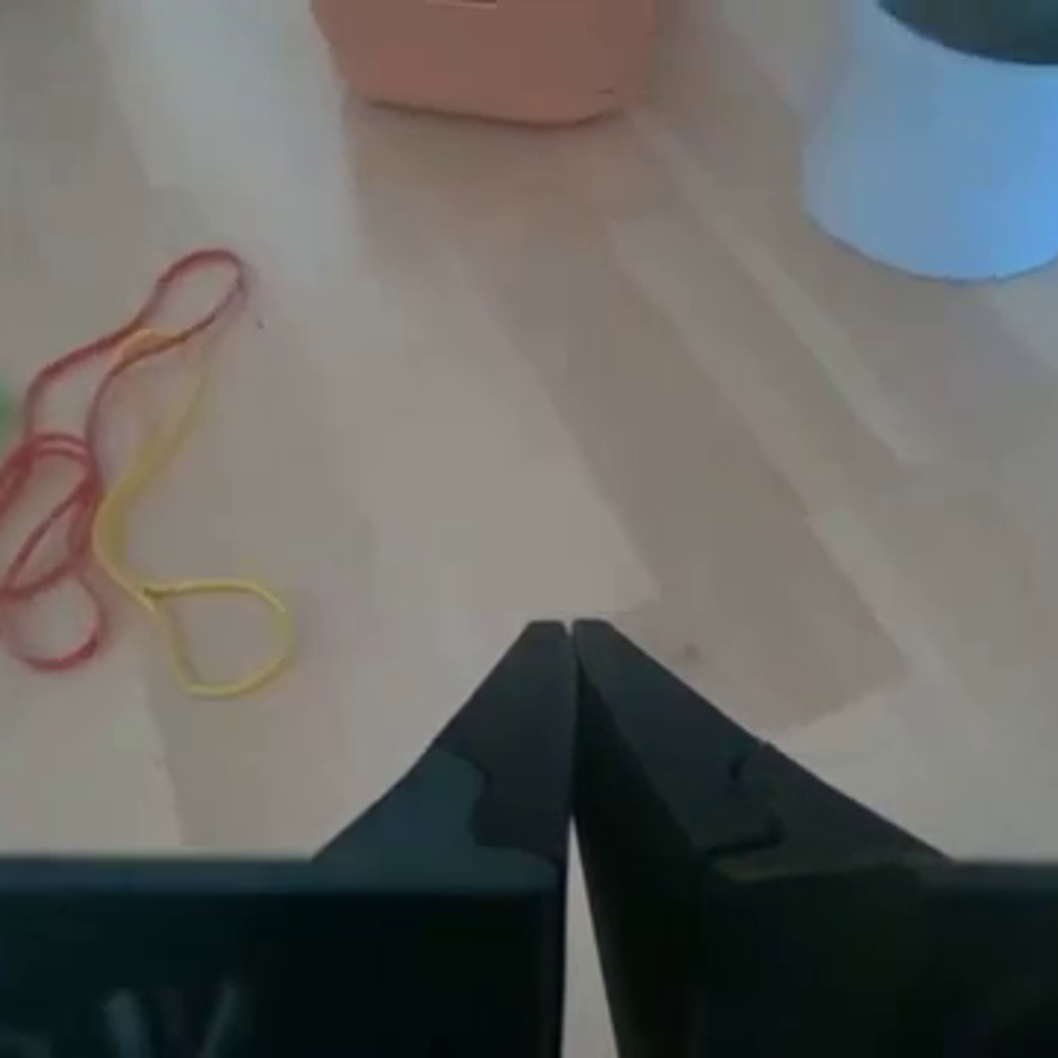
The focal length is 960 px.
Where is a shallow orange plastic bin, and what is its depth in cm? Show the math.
Position in the image: (515, 60)
Edges: (336, 61), (648, 61)
Size in the image = 648 − 336 = 312 px
Actual size ≈ 11.6 cm
Distance = focal length × actual size ÷ size in the image = 960 × 11.6 ÷ 312 = 35.7 cm
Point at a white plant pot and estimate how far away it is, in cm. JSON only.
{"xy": [965, 157], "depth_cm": 27.2}
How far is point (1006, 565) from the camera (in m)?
0.256
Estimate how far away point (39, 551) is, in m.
0.288
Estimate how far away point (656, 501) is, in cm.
27.7
